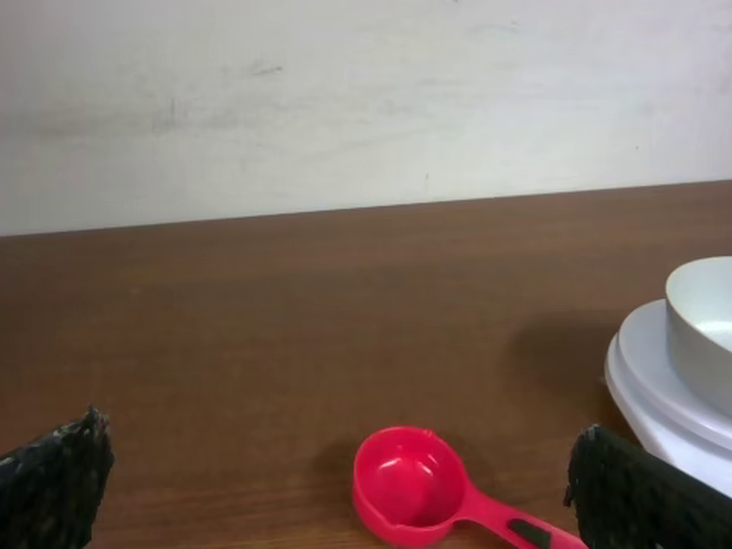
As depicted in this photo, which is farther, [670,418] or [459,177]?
[459,177]

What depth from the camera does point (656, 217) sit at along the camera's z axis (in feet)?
1.882

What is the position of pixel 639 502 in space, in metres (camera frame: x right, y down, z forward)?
(0.043, 0.036, 0.079)

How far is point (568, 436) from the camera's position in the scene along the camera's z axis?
1.018 feet

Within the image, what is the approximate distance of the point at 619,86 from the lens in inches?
23.19

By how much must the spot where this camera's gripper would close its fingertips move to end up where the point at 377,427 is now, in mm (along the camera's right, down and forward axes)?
(12, 66, 227)

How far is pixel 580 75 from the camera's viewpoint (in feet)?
1.899

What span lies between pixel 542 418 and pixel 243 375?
0.694ft

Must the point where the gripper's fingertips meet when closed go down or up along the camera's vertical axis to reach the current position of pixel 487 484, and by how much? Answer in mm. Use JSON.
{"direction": "down", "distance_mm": 86}

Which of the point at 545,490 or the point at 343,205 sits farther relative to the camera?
the point at 343,205

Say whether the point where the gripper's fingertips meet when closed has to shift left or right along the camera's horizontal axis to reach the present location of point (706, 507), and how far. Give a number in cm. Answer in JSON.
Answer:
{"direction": "right", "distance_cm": 5.0}

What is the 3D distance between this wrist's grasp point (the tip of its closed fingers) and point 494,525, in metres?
0.184

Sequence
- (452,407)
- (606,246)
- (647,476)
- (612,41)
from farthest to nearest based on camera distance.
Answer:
(612,41) → (606,246) → (452,407) → (647,476)

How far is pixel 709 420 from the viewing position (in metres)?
0.266

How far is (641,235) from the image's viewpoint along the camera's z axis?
0.538 metres

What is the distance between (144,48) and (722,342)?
1.904ft

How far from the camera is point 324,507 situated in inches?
10.75

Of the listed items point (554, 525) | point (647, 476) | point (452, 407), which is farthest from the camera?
point (452, 407)

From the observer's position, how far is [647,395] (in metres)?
0.293

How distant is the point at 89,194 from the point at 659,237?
2.140 feet

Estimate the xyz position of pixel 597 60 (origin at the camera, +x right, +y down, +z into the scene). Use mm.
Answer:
(263, -245, 572)

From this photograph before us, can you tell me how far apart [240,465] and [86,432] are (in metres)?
0.232

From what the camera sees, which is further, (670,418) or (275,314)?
(275,314)

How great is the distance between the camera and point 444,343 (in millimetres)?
392

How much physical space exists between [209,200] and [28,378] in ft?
0.982

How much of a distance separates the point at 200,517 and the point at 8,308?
331 mm

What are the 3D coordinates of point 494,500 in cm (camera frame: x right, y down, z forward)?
(7.1, 12.5, 27.5)
